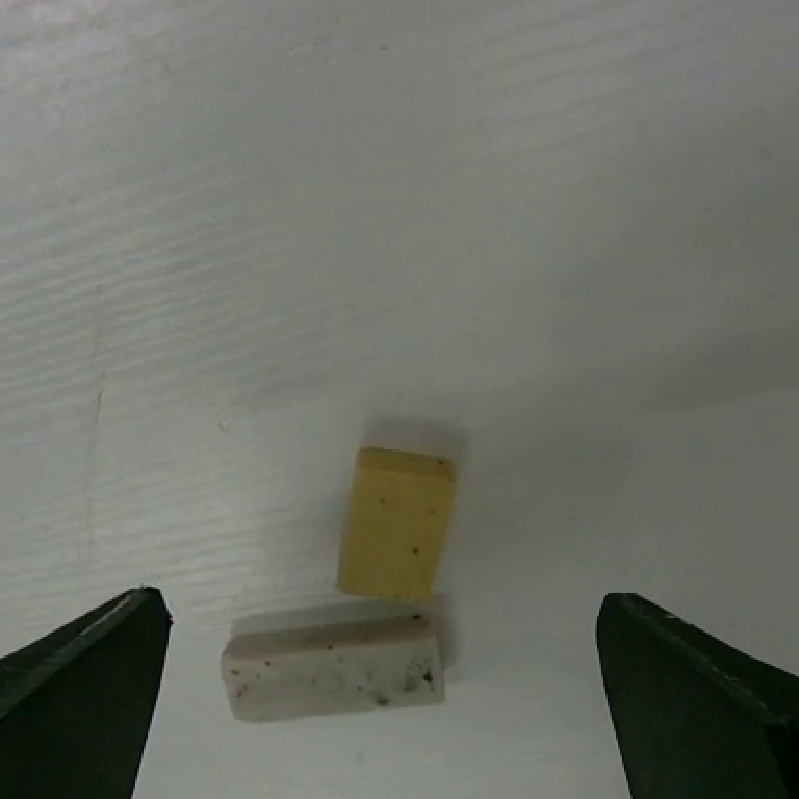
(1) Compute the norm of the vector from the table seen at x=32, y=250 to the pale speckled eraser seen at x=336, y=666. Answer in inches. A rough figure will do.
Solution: 4 inches.
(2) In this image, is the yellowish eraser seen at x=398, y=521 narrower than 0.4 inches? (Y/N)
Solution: N.
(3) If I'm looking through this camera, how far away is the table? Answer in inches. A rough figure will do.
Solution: 7 inches.
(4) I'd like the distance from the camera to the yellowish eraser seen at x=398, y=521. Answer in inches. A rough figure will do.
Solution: 7 inches.
